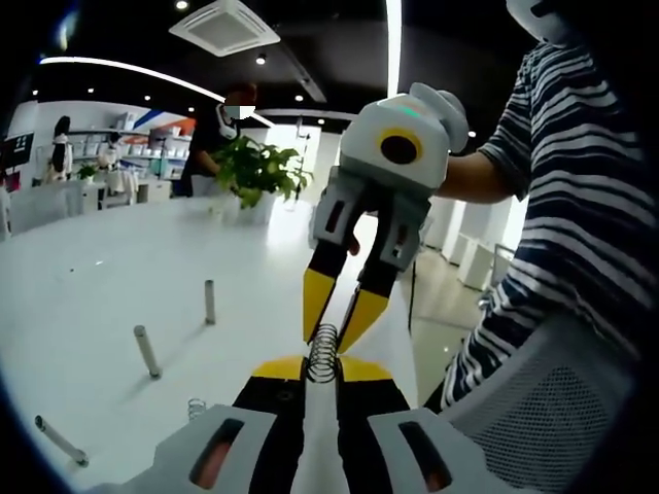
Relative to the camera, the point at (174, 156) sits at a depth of 3.83 metres.
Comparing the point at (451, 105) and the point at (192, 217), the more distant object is the point at (192, 217).
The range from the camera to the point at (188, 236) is 0.51 metres.
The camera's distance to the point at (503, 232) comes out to 3.40 metres.
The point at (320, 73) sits 2.96 metres from the camera.
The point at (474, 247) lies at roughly 3.09 metres from the camera.
